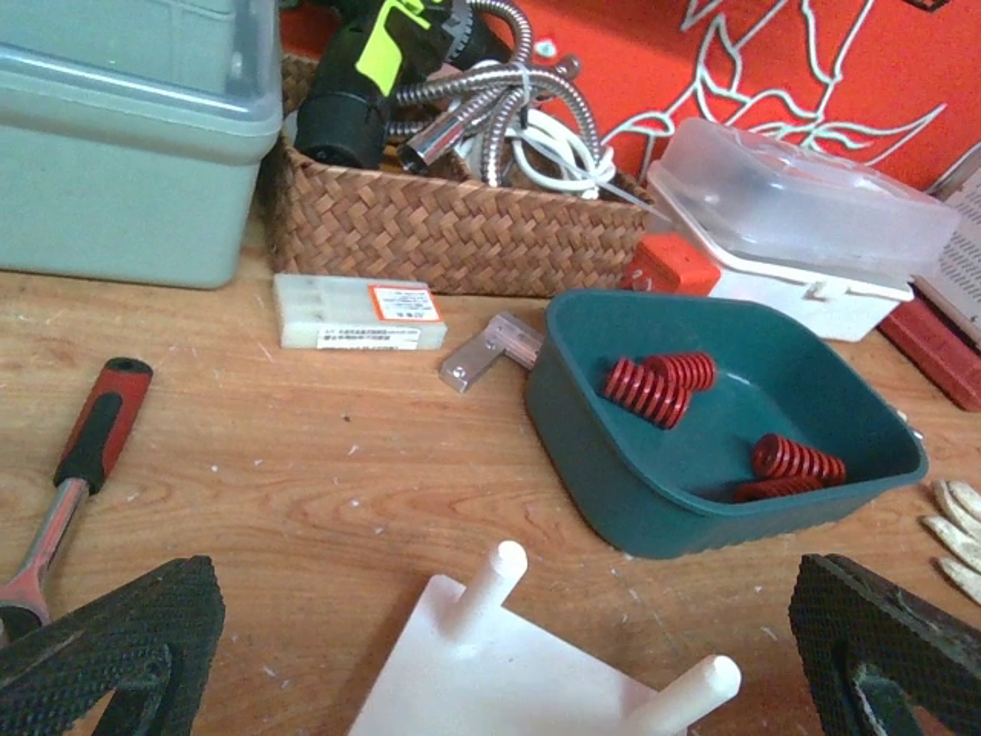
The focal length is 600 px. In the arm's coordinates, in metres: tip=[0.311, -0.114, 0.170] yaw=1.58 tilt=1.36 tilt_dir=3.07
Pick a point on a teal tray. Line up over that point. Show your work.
Teal tray: pixel (613, 460)
Spot straight below the gripper: below the image
Offset right in the image: about 0.090 m
Offset up in the image: about 0.144 m
Image right, in the arm's axes = (cos(yaw), sin(yaw)) = (cos(1.58), sin(1.58)) = (-0.009, 1.000)
Image up, in the arm's axes = (-sin(yaw), cos(yaw)) = (-1.000, -0.009)
Move = offset right * image right + offset up * image up = 0.090 * (-0.009, 1.000) + 0.144 * (-1.000, -0.009) = (-0.145, 0.089) m
New position = tip + move = (0.311, -0.114) + (-0.145, 0.089) = (0.166, -0.025) m
Distance to move = sqrt((-0.145)^2 + 0.089^2) = 0.170 m
Lined up already (within 0.02 m)? 0.170 >= 0.02, so no
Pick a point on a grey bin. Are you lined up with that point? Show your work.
Grey bin: pixel (123, 169)
Spot straight below the gripper: below the image
Offset right in the image: about -0.161 m
Offset up in the image: about 0.215 m
Image right, in the arm's axes = (cos(yaw), sin(yaw)) = (cos(1.58), sin(1.58)) = (-0.009, 1.000)
Image up, in the arm's axes = (-sin(yaw), cos(yaw)) = (-1.000, -0.009)
Move = offset right * image right + offset up * image up = -0.161 * (-0.009, 1.000) + 0.215 * (-1.000, -0.009) = (-0.214, -0.163) m
New position = tip + move = (0.311, -0.114) + (-0.214, -0.163) = (0.097, -0.277) m
Distance to move = sqrt((-0.214)^2 + (-0.163)^2) = 0.269 m
Lined up (within 0.02 m)? 0.269 >= 0.02, so no
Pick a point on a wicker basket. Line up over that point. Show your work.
Wicker basket: pixel (445, 230)
Spot straight below the gripper: below the image
Offset right in the image: about -0.009 m
Offset up in the image: about 0.297 m
Image right, in the arm's axes = (cos(yaw), sin(yaw)) = (cos(1.58), sin(1.58)) = (-0.009, 1.000)
Image up, in the arm's axes = (-sin(yaw), cos(yaw)) = (-1.000, -0.009)
Move = offset right * image right + offset up * image up = -0.009 * (-0.009, 1.000) + 0.297 * (-1.000, -0.009) = (-0.297, -0.012) m
New position = tip + move = (0.311, -0.114) + (-0.297, -0.012) = (0.014, -0.126) m
Distance to move = sqrt((-0.297)^2 + (-0.012)^2) = 0.297 m
Lined up already (within 0.02 m)? 0.297 >= 0.02, so no
